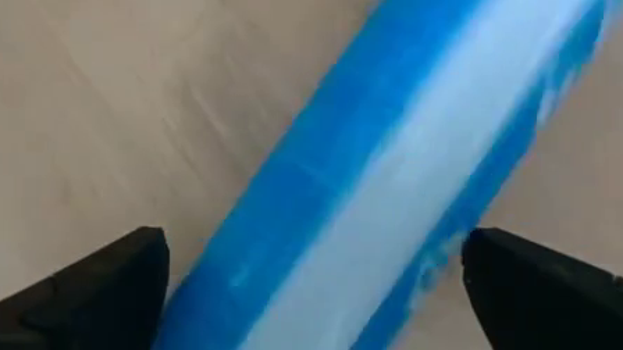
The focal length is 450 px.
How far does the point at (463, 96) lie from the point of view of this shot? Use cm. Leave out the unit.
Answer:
8.9
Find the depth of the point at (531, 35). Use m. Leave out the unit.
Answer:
0.091
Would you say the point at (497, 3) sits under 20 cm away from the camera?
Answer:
Yep
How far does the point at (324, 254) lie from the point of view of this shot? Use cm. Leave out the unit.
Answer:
8.6
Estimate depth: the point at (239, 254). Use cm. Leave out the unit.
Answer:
9.0
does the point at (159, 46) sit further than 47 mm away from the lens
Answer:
Yep
